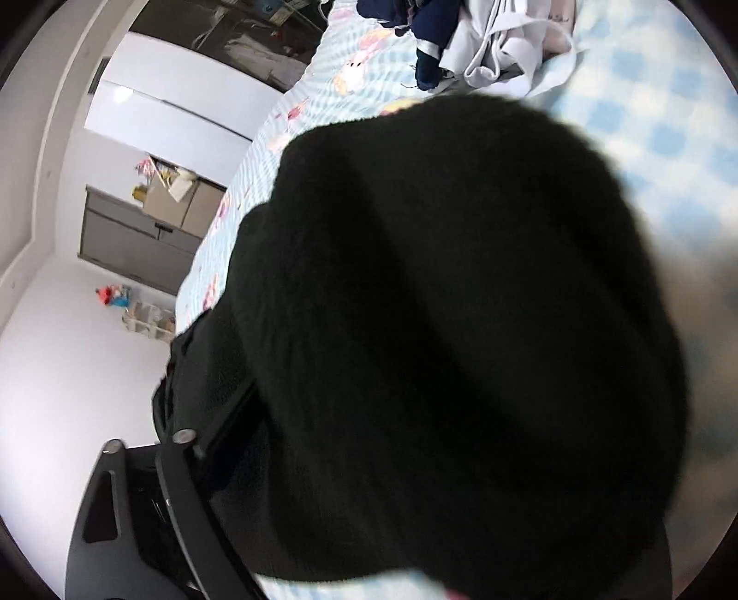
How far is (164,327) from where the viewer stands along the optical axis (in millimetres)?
2261

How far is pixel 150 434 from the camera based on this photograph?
151.7 cm

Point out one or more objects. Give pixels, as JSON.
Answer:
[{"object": "checked blanket", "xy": [668, 120]}]

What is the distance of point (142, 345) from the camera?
2.012m
